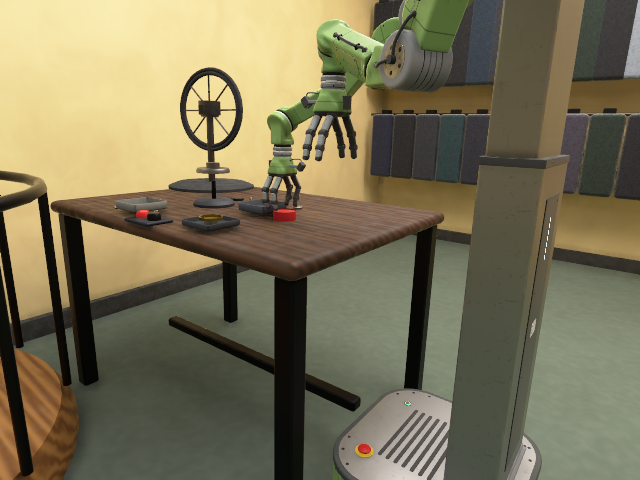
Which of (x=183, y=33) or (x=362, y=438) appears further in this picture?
(x=183, y=33)

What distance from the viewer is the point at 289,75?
3.340 m

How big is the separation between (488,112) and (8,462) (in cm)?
406.4

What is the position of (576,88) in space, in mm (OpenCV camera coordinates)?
(2091, -1235, 3498)

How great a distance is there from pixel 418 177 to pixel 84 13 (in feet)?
9.461

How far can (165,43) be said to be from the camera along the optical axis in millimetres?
2474

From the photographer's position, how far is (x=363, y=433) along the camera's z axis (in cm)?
116.4

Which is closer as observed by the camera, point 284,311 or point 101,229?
point 284,311

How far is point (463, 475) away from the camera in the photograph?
3.043ft

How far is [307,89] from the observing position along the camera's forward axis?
353.8 centimetres

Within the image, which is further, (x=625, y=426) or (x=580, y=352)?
(x=580, y=352)

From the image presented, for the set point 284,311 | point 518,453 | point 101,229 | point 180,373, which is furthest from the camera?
point 101,229

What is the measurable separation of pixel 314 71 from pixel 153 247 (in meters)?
1.982

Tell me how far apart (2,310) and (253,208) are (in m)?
0.710

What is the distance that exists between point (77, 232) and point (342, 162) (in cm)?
283.7

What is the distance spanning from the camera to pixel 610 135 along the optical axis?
3.094 m

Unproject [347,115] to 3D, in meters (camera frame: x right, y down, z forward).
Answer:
(0.066, -0.298, 1.026)

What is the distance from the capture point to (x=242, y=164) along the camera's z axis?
310.5 centimetres

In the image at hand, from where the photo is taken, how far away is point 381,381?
1.856 metres

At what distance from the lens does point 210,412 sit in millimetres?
1623

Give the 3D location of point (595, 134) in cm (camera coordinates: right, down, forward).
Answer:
(202.0, -77.4, 314.7)

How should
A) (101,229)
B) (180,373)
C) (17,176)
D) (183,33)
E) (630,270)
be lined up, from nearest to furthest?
(17,176), (180,373), (101,229), (183,33), (630,270)

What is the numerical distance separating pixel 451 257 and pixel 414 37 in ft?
10.719
